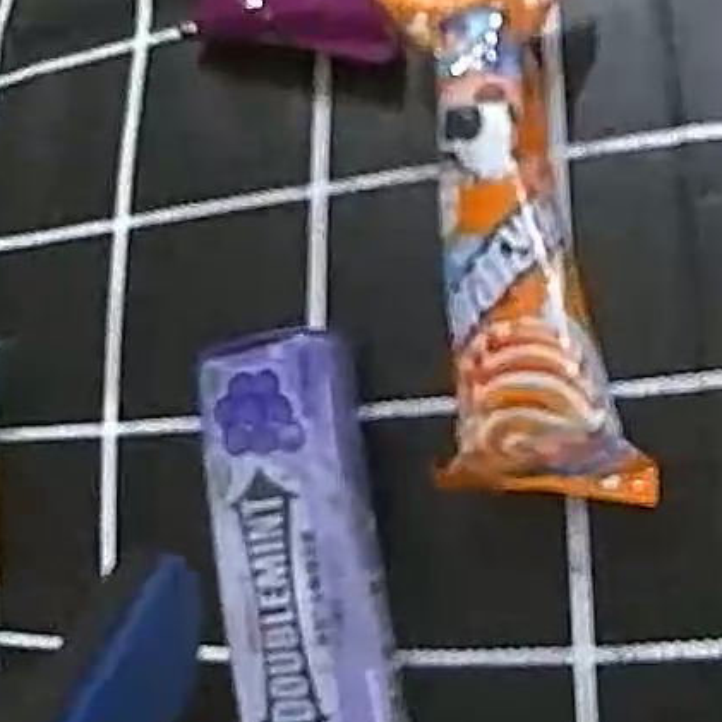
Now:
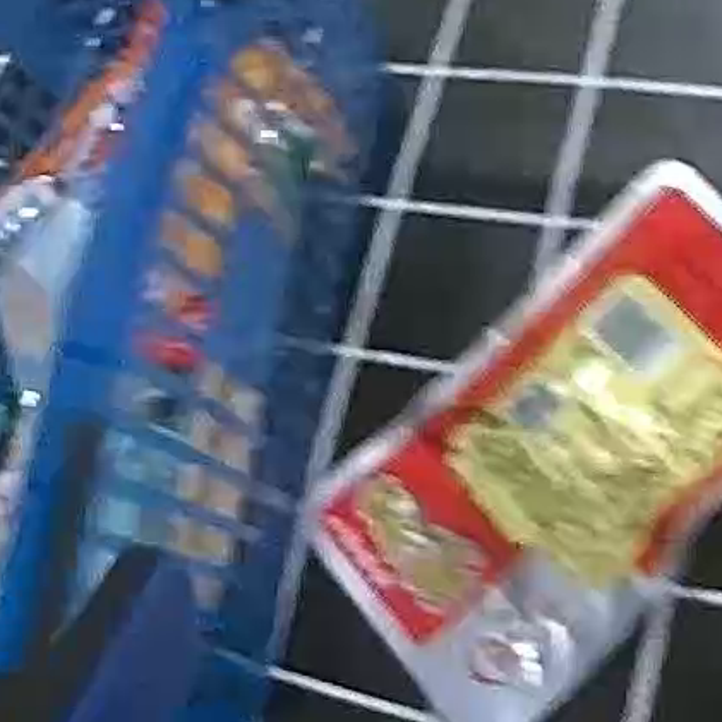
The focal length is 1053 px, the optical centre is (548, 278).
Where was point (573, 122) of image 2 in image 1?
out of view
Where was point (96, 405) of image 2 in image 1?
out of view
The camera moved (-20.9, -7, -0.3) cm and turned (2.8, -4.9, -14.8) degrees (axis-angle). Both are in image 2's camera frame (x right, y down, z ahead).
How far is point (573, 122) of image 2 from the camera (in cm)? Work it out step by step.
Match in image 1: out of view, so can't triangulate
Estimated depth ≈ 31.1 cm
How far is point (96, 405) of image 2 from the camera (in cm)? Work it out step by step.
Match in image 1: out of view, so can't triangulate
Estimated depth ≈ 16.7 cm
